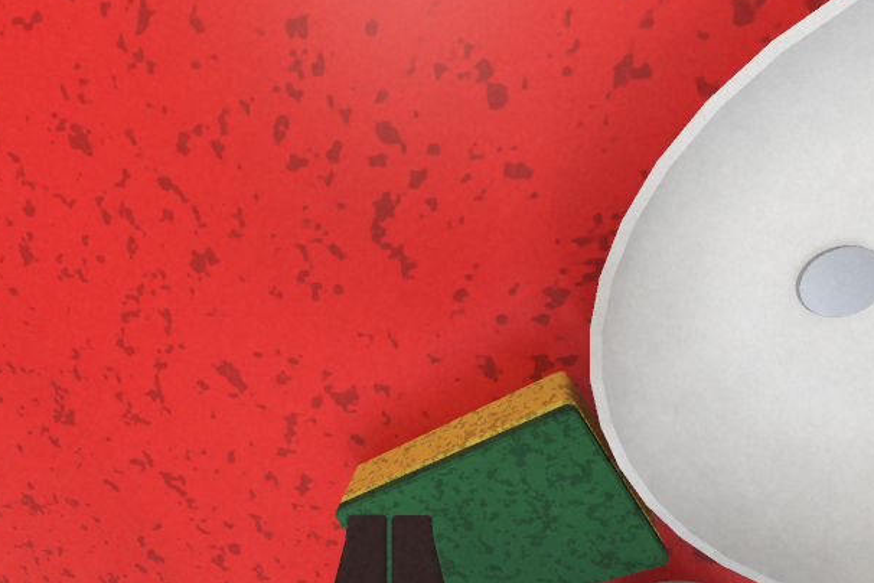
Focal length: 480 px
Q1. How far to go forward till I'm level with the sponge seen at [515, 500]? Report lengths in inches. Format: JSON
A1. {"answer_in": 1.3}

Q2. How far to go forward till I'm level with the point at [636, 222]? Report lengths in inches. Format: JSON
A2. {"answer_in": 0.8}

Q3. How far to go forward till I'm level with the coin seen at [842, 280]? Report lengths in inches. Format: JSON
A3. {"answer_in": 1.4}

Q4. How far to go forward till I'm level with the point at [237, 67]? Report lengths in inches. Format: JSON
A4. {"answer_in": 3.1}

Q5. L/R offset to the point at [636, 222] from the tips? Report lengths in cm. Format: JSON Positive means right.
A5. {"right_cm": 5.9}

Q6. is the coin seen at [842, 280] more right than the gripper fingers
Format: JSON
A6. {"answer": true}

